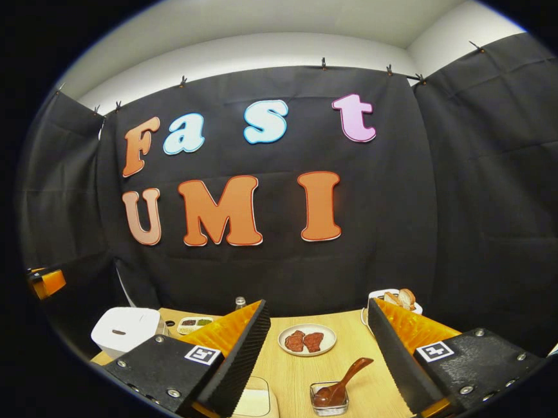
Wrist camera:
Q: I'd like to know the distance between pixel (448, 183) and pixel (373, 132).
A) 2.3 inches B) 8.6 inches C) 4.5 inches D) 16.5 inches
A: D) 16.5 inches
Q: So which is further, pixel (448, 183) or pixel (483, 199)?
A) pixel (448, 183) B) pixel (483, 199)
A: A) pixel (448, 183)
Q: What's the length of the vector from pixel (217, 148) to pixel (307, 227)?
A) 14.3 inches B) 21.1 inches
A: B) 21.1 inches
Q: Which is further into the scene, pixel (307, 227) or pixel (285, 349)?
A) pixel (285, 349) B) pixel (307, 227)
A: B) pixel (307, 227)
